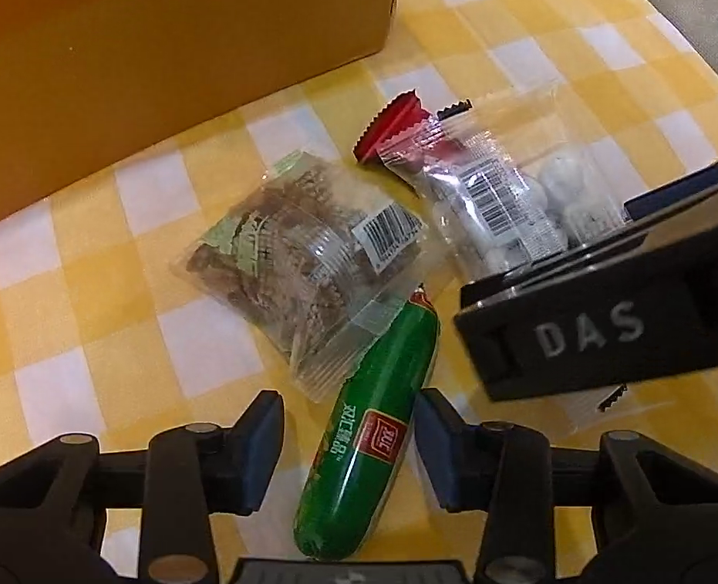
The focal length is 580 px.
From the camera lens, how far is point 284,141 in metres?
0.21

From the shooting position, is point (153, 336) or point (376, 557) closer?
point (376, 557)

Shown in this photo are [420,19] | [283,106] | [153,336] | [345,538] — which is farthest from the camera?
[420,19]

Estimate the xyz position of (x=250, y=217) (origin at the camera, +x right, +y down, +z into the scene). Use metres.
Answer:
(-0.032, -0.022, 0.169)

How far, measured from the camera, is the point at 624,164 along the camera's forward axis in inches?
8.52

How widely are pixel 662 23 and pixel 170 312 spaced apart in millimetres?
284

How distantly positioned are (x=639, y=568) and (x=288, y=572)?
0.04 m

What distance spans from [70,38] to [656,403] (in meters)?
0.22

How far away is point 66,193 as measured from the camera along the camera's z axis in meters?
0.20

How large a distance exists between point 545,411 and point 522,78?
0.14m

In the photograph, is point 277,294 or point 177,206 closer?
point 277,294

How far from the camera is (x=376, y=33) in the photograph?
0.22 meters

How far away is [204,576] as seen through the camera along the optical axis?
6.1cm

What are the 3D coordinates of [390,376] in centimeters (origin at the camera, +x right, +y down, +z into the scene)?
(0.9, 2.3, 15.8)

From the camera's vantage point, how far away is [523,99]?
0.20 m

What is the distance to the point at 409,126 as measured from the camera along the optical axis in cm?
19.8

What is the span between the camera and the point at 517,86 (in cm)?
22.7

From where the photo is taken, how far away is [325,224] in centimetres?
16.1

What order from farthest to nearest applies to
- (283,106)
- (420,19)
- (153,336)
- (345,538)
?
(420,19) → (283,106) → (153,336) → (345,538)

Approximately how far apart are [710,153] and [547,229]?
124 millimetres

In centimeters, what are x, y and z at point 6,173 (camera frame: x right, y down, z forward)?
(-12.4, -4.1, 17.3)

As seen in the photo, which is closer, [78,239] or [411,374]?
[411,374]

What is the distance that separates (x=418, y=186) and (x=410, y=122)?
24 mm
